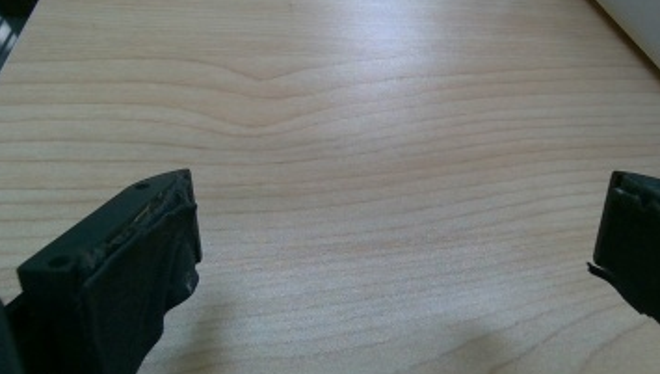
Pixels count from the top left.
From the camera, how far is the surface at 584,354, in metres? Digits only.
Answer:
0.111
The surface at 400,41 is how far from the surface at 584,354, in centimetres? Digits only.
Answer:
14.3
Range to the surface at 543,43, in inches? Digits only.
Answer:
7.7
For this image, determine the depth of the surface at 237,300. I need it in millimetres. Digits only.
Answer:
113
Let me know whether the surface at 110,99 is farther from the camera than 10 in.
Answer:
no
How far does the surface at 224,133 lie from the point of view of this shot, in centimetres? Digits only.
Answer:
14.6
